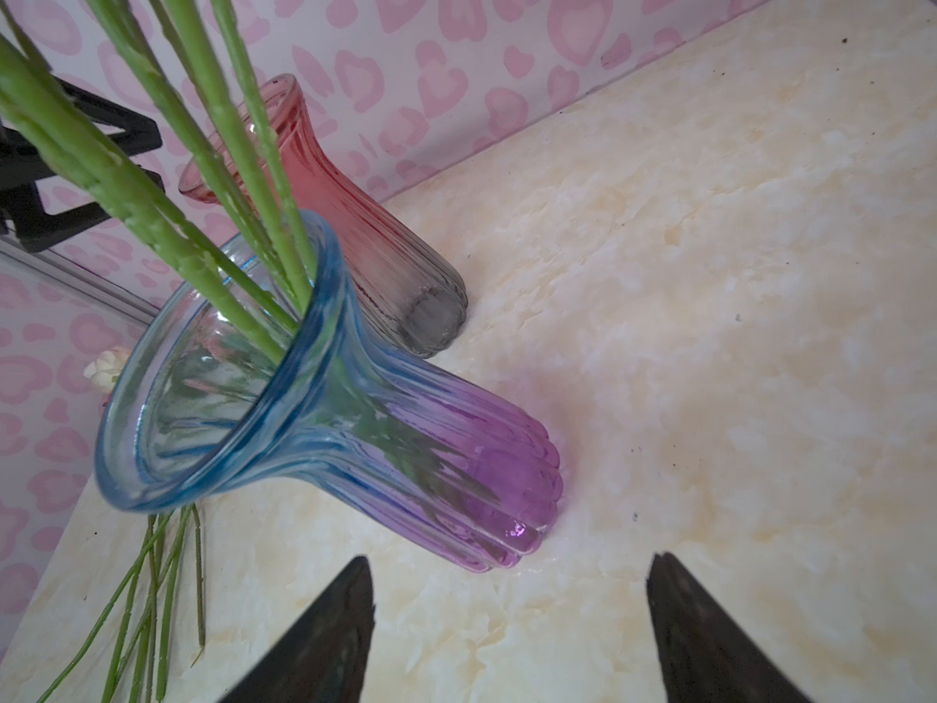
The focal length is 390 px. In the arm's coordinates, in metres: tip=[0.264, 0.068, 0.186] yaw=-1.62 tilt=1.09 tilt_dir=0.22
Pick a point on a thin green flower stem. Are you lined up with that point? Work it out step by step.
Thin green flower stem: pixel (291, 208)
Spot straight below the gripper: (640, 598)
Offset right in the image ≈ -0.033 m
Offset up in the image ≈ 0.077 m
Image right, in the arm's axes = (cos(yaw), sin(yaw)) = (cos(-1.62), sin(-1.62)) = (-0.049, -0.999)
Image up, in the arm's axes = (-sin(yaw), cos(yaw)) = (0.999, -0.049)
Move = offset right · image right + offset up · image up = -0.033 · (-0.049, -0.999) + 0.077 · (0.999, -0.049) = (0.079, 0.029) m
Target = tip + move = (0.264, 0.068) + (0.079, 0.029) = (0.343, 0.097) m
Distance to move = √(0.079² + 0.029²) = 0.084 m
Lined up (within 0.02 m)? 0.084 ≥ 0.02, so no
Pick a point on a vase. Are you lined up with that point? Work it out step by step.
Vase: pixel (408, 284)
Spot straight below the gripper: (640, 598)
Offset right in the image ≈ -0.142 m
Offset up in the image ≈ 0.218 m
Image right, in the arm's axes = (cos(yaw), sin(yaw)) = (cos(-1.62), sin(-1.62)) = (-0.049, -0.999)
Image up, in the arm's axes = (-sin(yaw), cos(yaw)) = (0.999, -0.049)
Move = offset right · image right + offset up · image up = -0.142 · (-0.049, -0.999) + 0.218 · (0.999, -0.049) = (0.225, 0.131) m
Target = tip + move = (0.264, 0.068) + (0.225, 0.131) = (0.489, 0.199) m
Distance to move = √(0.225² + 0.131²) = 0.260 m
Lined up (within 0.02 m)? 0.260 ≥ 0.02, so no
